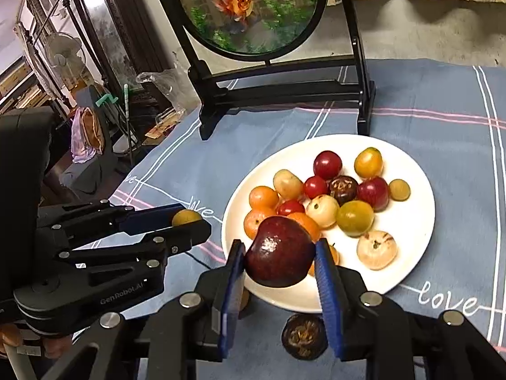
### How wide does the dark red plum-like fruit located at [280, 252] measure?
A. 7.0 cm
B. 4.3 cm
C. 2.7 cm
C.

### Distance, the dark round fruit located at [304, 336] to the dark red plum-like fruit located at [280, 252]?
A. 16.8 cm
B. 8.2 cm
A.

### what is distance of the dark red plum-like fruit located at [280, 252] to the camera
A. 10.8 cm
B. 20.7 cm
A.

